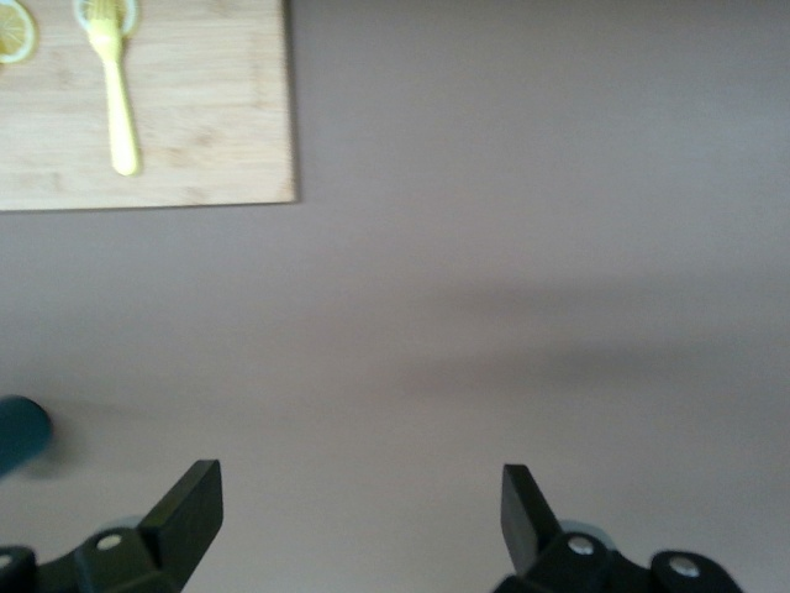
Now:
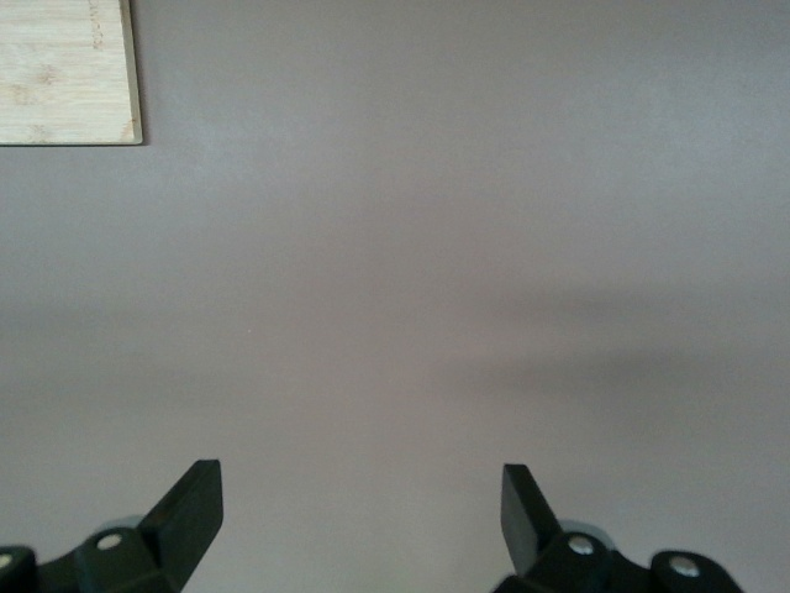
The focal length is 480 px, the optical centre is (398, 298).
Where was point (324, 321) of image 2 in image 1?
[480, 379]
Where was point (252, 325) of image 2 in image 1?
[404, 385]
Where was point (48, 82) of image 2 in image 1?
[205, 143]
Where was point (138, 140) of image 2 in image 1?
[294, 198]
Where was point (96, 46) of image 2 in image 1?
[256, 105]
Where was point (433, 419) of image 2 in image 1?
[591, 477]
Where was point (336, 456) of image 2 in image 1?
[487, 517]
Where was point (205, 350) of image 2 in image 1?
[354, 411]
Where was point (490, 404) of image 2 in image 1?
[651, 460]
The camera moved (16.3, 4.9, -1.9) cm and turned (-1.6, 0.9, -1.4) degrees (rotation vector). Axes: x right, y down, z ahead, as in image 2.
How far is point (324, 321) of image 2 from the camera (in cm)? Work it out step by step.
In image 1: (480, 379)
Lens distortion: small
Corrected for the turn = (480, 379) rotated by (1.6, -0.9, 1.4) degrees = (470, 367)
Shift in x = 470 - 324 = 146 px
Pixels from centre = 470 - 398 = 72 px
Depth = (focal length * move right - pixels from centre * move ahead) / shift = (480 * 16.3 - 72 * (-1.9)) / 146 = (7824 - (-136.8)) / 146 = 7960.8 / 146 = 54.5 cm
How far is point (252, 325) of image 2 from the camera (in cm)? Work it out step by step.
In image 1: (404, 385)
Lens distortion: small
Corrected for the turn = (404, 385) rotated by (1.6, -0.9, 1.4) degrees = (394, 371)
Shift in x = 394 - 252 = 142 px
Pixels from centre = 394 - 398 = -4 px
Depth = (focal length * move right - pixels from centre * move ahead) / shift = (480 * 16.3 - (-4) * (-1.9)) / 142 = (7824 - 7.6) / 142 = 7816.4 / 142 = 55.0 cm
